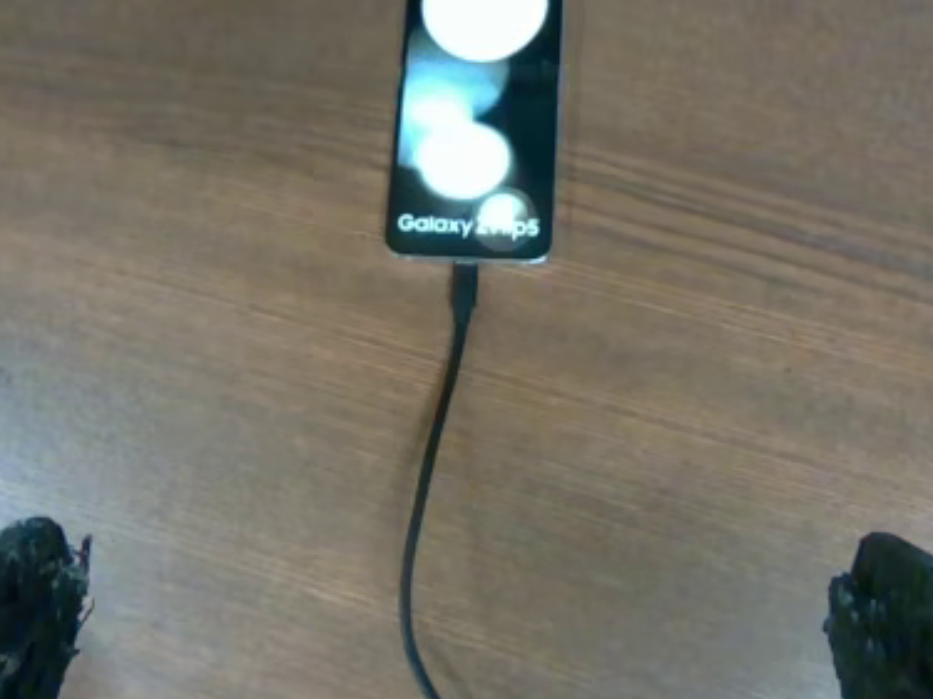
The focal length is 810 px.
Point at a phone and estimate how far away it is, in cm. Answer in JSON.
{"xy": [468, 210], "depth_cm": 34.3}
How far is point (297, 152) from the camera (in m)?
0.364
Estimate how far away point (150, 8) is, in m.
0.388
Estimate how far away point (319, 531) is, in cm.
32.6
